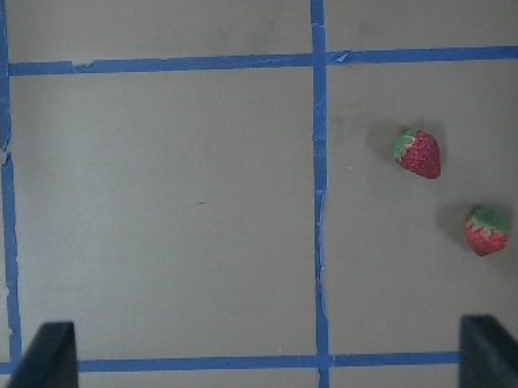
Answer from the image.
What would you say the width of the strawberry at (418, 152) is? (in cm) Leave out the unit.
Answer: 3.2
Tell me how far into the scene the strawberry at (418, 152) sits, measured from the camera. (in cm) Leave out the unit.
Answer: 45.7
